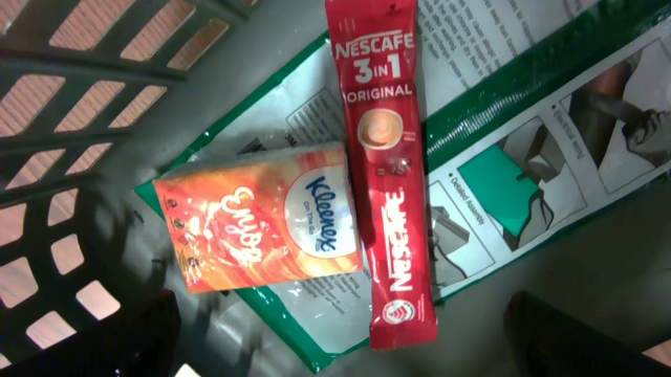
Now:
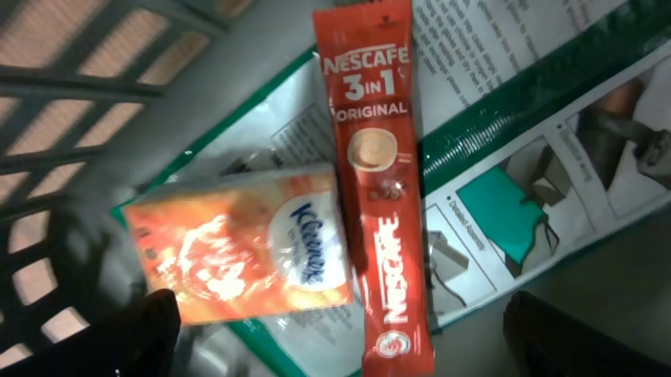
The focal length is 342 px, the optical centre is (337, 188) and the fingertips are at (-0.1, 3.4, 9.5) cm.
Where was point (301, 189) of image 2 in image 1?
[316, 163]
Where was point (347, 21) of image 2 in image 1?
[357, 9]
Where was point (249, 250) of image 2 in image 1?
[267, 220]
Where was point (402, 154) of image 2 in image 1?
[407, 133]
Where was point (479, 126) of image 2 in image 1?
[479, 107]
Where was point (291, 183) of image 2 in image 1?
[307, 158]
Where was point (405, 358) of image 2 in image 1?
[410, 325]
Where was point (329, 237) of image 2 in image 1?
[341, 207]
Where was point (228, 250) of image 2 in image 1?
[248, 221]
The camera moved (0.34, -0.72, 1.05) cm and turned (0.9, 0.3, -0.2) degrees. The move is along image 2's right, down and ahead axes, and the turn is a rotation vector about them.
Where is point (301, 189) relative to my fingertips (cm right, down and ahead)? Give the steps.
Same point in image 1: (316, 163)
Lens distortion: small
Corrected for the turn = (316, 163) rotated by (-0.9, -0.3, 0.2) degrees = (314, 168)
Shift in y = 168 - 189 = -21 px
Pixels from centre = 168 - 188 = -20 px
Depth = (focal length * move down - pixels from centre * move ahead) / shift = (342 * (-0.72) - (-20) * 1.05) / (-21) = (-246.24 - (-21)) / (-21) = -225.24 / (-21) = 10.7 cm
Right of the camera = (x - centre x) * depth / focal length = (301 - 337) * 10.7 / 342 = -1.1 cm
Down from the camera = (y - centre y) * depth / focal length = (189 - 188) * 10.7 / 342 = 0.0 cm
From the fingertips = (right, down, depth) - fingertips = (-1.1, 0.0, 10.7) - (-0.1, 3.4, 9.5) = (-1.0, -3.4, 1.2) cm
Would the fingertips close on that exact spot? no
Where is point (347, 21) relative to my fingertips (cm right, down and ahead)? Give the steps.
Same point in image 1: (357, 9)
Lens distortion: small
Corrected for the turn = (357, 9) rotated by (-0.9, -0.3, 0.2) degrees = (356, 16)
Shift in x = 356 - 347 = 9 px, too small to triangulate
Depth: about 11.6 cm
Right of the camera = (x - centre x) * depth / focal length = (347 - 337) * 11.6 / 342 = 0.3 cm
Down from the camera = (y - centre y) * depth / focal length = (21 - 188) * 11.6 / 342 = -5.7 cm
From the fingertips = (right, down, depth) - fingertips = (0.3, -5.7, 11.6) - (-0.1, 3.4, 9.5) = (0.4, -9.1, 2.1) cm
Would the fingertips close on that exact spot? no
